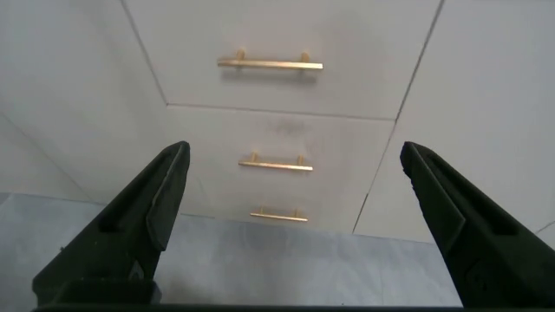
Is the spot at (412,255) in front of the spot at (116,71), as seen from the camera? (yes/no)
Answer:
No
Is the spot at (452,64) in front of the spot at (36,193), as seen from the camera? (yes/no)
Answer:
Yes
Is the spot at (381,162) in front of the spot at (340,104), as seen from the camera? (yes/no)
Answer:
No
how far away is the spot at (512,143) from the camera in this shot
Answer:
Around 485mm
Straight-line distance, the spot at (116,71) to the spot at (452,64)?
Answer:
Around 504mm
